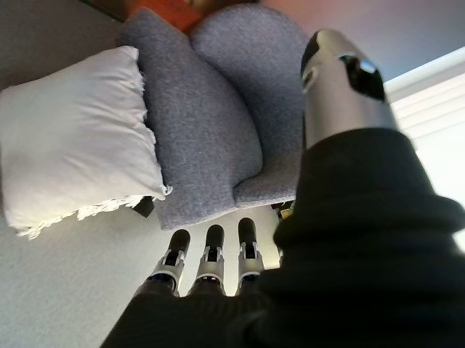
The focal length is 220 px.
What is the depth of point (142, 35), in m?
0.58
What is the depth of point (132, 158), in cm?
49.3
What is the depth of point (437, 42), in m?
0.91
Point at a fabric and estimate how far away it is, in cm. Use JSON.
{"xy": [76, 141], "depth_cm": 46.8}
